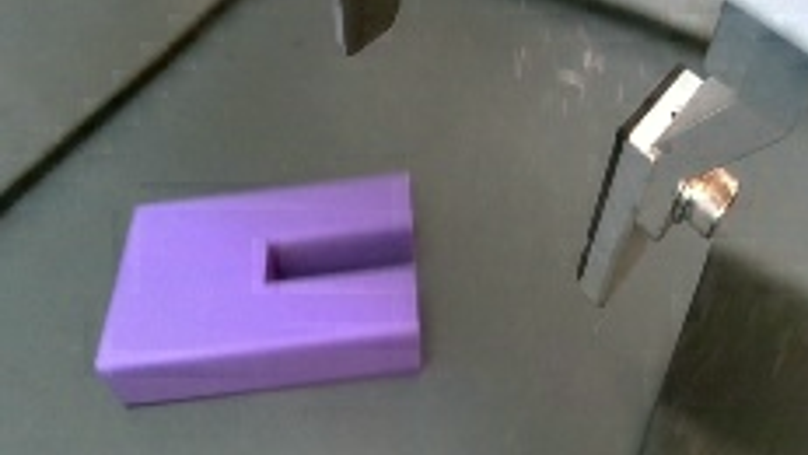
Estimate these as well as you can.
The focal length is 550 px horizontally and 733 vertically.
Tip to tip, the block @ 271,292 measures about 10.0 cm.
